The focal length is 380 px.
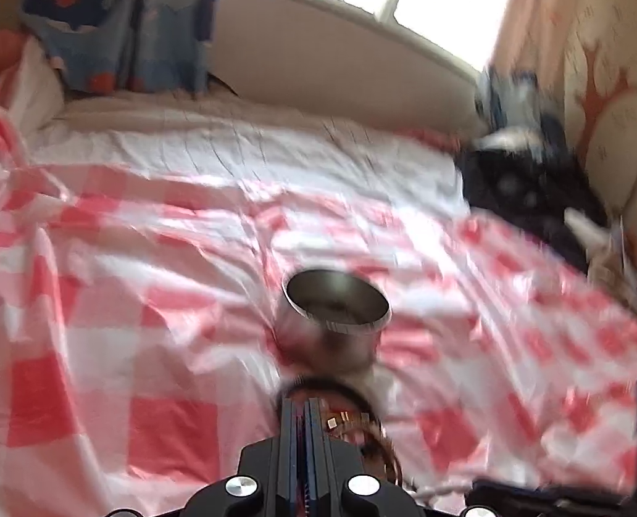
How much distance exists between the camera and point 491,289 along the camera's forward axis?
49.6cm

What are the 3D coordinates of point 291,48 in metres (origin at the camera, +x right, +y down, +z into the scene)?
(-0.073, -0.663, 1.064)

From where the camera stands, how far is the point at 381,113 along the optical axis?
128.8 centimetres

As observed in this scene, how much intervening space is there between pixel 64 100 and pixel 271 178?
538mm

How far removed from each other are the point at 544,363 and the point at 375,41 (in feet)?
3.838

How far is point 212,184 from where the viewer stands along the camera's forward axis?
50.9cm

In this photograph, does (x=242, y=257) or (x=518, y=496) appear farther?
(x=242, y=257)

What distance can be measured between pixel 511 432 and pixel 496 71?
1355mm

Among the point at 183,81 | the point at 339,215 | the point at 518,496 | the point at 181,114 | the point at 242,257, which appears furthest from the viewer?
the point at 183,81

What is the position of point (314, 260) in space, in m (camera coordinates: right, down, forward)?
(-0.005, 0.002, 0.450)

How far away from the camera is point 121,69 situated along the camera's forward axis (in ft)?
2.501

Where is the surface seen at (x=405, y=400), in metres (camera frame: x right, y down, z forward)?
(0.076, 0.118, 0.301)

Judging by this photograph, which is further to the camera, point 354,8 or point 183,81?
point 354,8

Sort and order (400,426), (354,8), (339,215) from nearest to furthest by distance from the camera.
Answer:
(400,426)
(339,215)
(354,8)

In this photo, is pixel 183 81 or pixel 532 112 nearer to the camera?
pixel 183 81

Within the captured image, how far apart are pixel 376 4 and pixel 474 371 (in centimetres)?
138.0

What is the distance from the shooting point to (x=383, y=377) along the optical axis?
0.323 m

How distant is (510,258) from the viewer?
2.090 feet

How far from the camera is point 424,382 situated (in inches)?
12.67

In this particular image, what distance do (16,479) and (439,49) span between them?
5.228 feet

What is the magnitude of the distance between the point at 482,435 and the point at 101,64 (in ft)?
3.263

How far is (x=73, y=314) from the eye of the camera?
0.235m

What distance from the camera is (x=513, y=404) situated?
1.004 feet
